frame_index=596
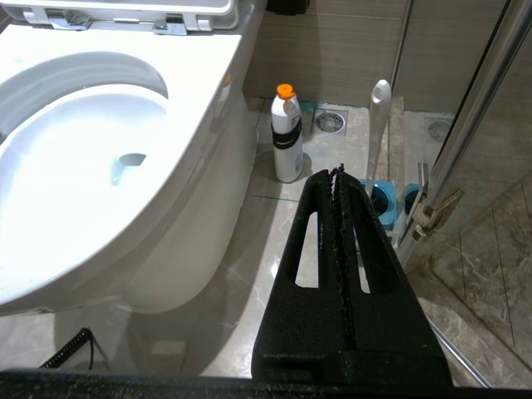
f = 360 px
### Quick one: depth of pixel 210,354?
27.9 in

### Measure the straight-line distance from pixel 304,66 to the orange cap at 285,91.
12.6 in

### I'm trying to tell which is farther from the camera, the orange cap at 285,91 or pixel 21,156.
the orange cap at 285,91

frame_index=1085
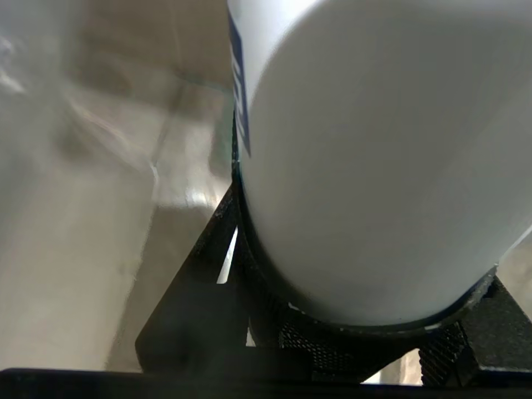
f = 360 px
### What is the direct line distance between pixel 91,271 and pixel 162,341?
12.5 in

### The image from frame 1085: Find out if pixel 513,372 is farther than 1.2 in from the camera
yes

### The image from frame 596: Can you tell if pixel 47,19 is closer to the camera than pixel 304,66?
yes

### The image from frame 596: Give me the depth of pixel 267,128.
41.1 in

